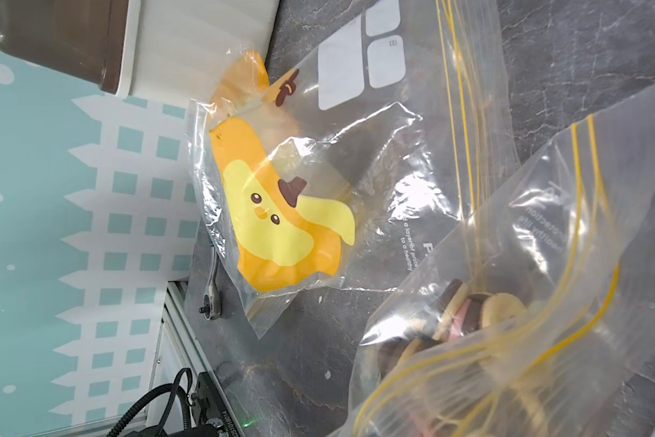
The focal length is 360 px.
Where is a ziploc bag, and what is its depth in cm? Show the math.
Location: (346, 168)
Opposite edges: (311, 52), (436, 244)
Size in the image = sqrt((436 - 311)^2 + (244 - 52)^2) = 229 px
True size ≈ 13.0 cm
Depth = focal length * true size / size in the image = 360 * 13.0 / 229 = 20.4 cm
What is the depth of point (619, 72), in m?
0.160
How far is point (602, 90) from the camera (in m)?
0.165
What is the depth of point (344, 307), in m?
0.292
